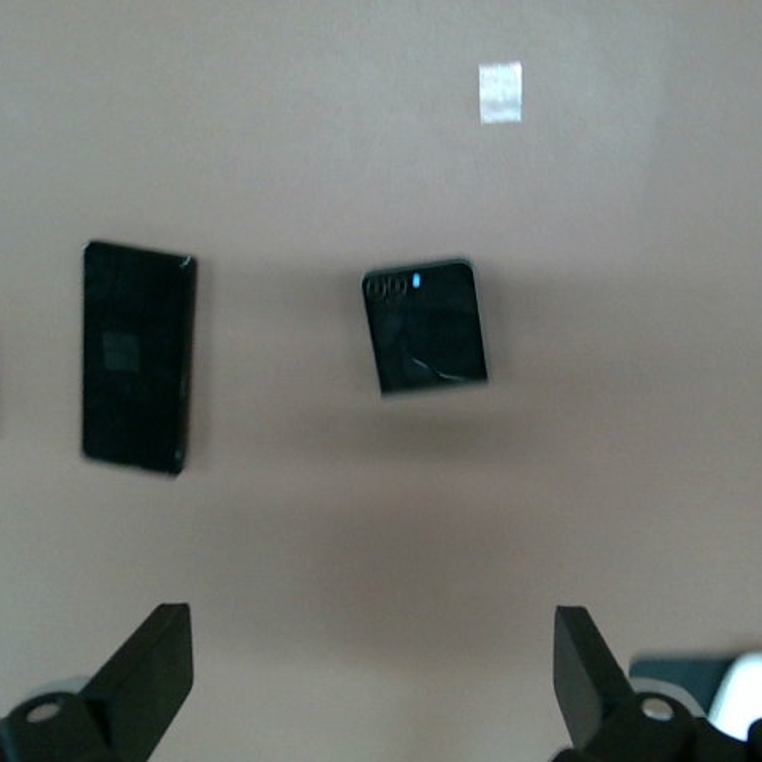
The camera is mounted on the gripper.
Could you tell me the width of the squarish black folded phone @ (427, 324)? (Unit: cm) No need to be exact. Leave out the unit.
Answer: 7
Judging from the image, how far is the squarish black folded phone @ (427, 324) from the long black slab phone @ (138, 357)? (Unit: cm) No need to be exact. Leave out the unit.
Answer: 19
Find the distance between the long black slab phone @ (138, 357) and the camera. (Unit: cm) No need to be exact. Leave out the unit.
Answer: 41
